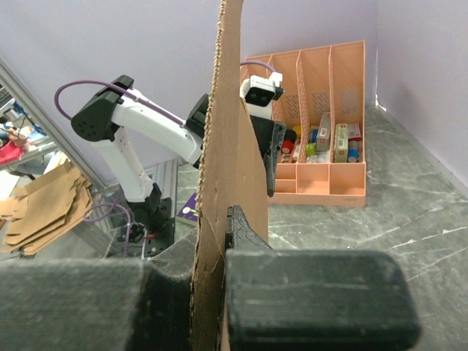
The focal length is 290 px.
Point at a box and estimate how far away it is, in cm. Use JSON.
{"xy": [324, 78], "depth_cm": 81.2}
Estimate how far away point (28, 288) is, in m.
0.032
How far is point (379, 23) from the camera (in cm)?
82.7
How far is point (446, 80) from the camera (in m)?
0.632
